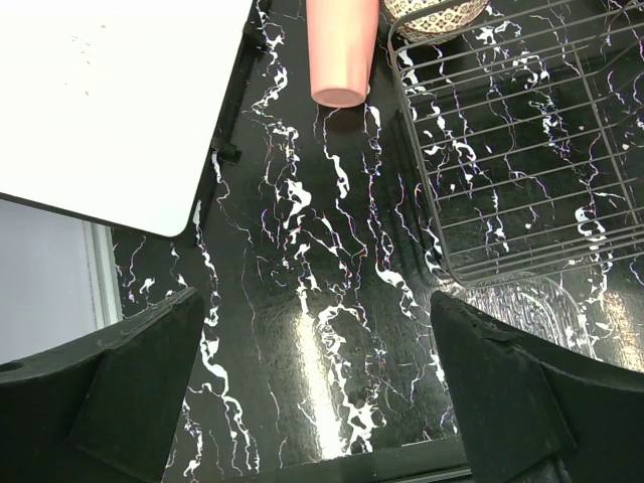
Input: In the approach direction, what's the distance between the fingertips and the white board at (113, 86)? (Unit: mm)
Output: 271
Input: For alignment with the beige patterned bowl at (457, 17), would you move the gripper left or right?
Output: right
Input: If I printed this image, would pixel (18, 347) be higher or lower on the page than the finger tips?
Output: lower
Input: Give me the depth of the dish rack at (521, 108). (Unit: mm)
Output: 441
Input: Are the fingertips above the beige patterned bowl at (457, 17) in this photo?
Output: nope
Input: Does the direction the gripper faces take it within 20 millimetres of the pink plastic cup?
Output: nope
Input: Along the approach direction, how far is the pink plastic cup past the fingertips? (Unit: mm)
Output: 350
